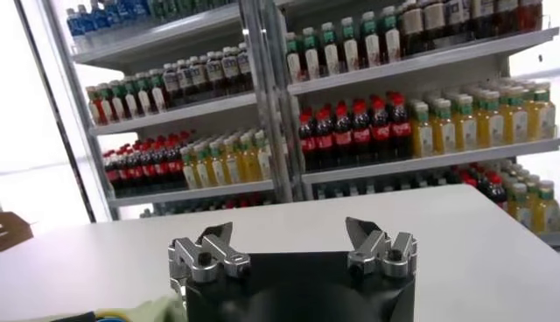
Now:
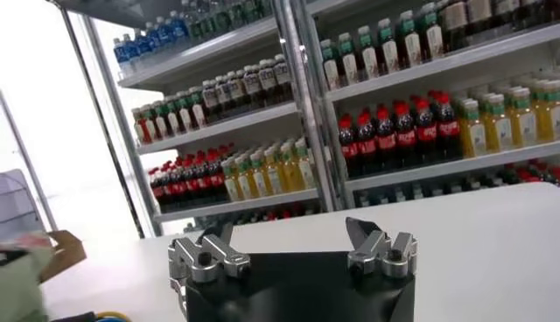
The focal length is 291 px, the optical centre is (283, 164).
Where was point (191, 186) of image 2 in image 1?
[147, 172]
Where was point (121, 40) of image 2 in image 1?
[75, 11]
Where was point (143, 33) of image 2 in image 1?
[101, 6]
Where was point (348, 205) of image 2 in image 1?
[304, 197]
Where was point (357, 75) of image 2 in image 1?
[318, 71]
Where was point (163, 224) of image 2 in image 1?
[120, 209]
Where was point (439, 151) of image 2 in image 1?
[391, 150]
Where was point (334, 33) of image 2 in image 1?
[300, 27]
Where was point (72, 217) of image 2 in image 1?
[17, 200]
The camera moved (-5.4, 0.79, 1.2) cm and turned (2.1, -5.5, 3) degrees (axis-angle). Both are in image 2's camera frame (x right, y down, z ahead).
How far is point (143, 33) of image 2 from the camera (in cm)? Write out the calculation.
Match in image 1: (101, 6)
Lens distortion: small
Without the rotation = (101, 6) rotated by (-2.1, 5.5, -3) degrees = (134, 36)
Disparity in x = 134 - 143 = -9 px, too small to triangulate
Depth by eye ≈ 139.6 cm
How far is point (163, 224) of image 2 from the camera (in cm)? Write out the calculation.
Match in image 1: (120, 209)
Lens distortion: small
Without the rotation = (120, 209) rotated by (-2.1, 5.5, -3) degrees = (157, 225)
Disparity in x = 157 - 163 = -6 px, too small to triangulate
Depth by eye ≈ 232.1 cm
